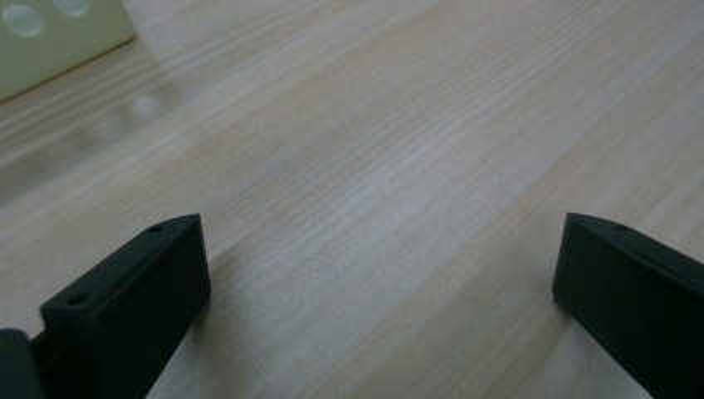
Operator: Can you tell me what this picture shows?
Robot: Two dark gripper fingers reach over a mostly empty surface with a pale wood-grain look, and part of a pale yellowish-green object with round marks shows in the upper left corner.
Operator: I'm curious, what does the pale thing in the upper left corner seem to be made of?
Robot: It seems to be made of plastic.
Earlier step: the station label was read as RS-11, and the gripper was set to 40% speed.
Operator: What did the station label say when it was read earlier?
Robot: It said RS-11.
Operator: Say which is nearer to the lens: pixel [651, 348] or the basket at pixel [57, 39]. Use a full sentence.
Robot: Comparing pixel [651, 348] and the basket at pixel [57, 39], the smaller distance from the camera belongs to pixel [651, 348].
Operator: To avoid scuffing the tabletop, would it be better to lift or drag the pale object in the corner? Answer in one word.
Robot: Lift
